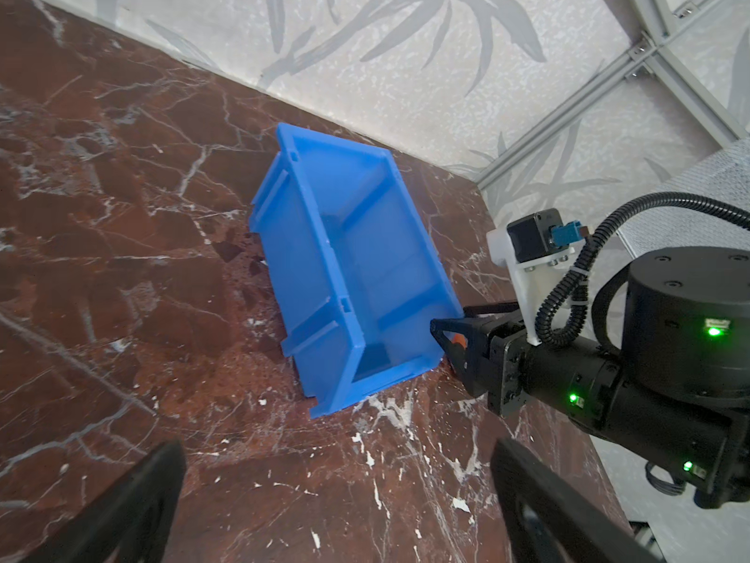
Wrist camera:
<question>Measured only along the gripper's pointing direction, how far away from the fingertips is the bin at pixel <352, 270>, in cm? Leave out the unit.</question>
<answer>32.1</answer>
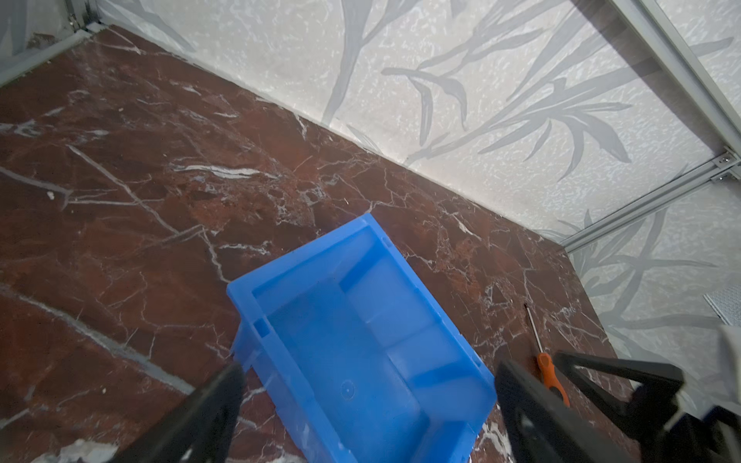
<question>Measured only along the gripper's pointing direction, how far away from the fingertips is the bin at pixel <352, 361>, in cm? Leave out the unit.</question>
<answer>14.3</answer>
